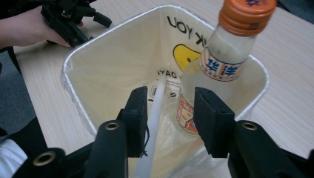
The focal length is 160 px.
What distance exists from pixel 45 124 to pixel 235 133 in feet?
1.056

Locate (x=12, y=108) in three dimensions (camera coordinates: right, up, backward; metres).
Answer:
(-0.917, -0.126, -1.014)

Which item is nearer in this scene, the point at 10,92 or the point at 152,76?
the point at 152,76

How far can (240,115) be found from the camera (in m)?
0.125

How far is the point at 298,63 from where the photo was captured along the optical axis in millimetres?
321

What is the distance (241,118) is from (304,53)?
1.094 ft

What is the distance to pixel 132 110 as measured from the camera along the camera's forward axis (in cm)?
7.5

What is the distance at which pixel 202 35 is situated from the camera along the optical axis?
0.194 metres

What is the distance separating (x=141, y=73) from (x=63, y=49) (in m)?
0.227

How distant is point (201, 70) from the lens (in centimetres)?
13.7

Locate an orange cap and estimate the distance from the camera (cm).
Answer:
(246, 16), 8.6 cm

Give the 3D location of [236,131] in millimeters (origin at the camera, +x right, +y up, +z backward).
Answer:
(34, -18, -69)

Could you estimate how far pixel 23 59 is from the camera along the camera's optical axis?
369 mm

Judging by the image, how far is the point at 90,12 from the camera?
36.5 centimetres

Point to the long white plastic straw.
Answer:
[155,111]

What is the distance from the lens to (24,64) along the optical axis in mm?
360

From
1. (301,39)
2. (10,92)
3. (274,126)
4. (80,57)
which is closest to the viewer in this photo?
(80,57)

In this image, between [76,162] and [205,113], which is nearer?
[76,162]

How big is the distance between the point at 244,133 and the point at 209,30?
147mm
